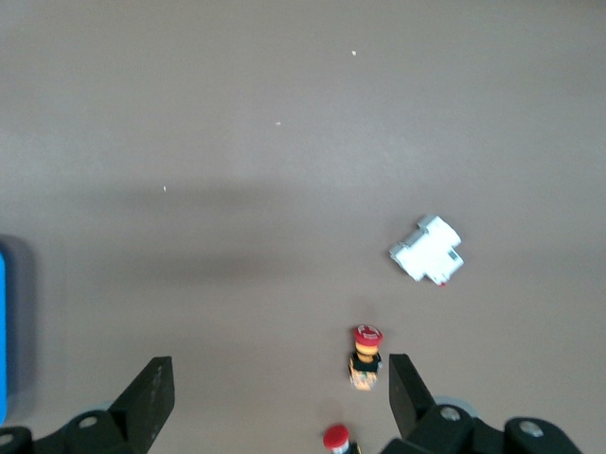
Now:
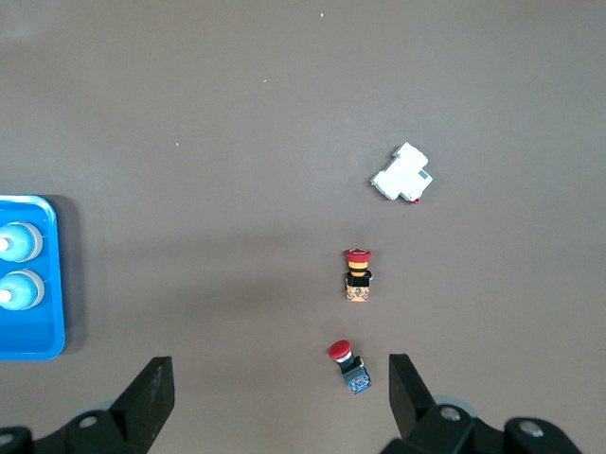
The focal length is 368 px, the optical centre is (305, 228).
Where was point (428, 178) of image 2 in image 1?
[458, 260]
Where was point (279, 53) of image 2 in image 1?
[298, 92]
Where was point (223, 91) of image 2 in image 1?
[226, 130]
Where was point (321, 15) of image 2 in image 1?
[352, 52]
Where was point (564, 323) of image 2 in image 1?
[583, 421]
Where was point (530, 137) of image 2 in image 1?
[572, 218]
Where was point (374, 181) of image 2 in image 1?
[395, 255]
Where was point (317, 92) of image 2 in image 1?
[338, 143]
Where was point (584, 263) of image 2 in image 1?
out of view
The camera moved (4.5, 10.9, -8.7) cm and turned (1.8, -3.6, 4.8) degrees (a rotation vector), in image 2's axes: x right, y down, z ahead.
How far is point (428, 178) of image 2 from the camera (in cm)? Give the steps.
Same point in image 1: (458, 260)
Lens distortion: small
With the camera's turn undone = (458, 260) rotated by (-1.8, 3.6, -4.8) degrees = (489, 258)
Parallax in y = 258 - 178 = 80 px
Pixels from centre = 258 - 228 = 30 px
Depth = (focal length * move down - pixels from centre * move ahead) / parallax = (368 * 10.9 - 30 * (-8.7)) / 80 = (4011.2 - (-261)) / 80 = 4272.2 / 80 = 53.4 cm
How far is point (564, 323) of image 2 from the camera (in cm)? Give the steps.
Same point in image 1: (583, 421)
Lens distortion: small
With the camera's turn undone = (583, 421) rotated by (-1.8, 3.6, -4.8) degrees = (644, 420)
Parallax in y = 420 - 323 = 97 px
Pixels from centre = 420 - 228 = 192 px
Depth = (focal length * move down - pixels from centre * move ahead) / parallax = (368 * 10.9 - 192 * (-8.7)) / 97 = (4011.2 - (-1670.4)) / 97 = 5681.6 / 97 = 58.6 cm
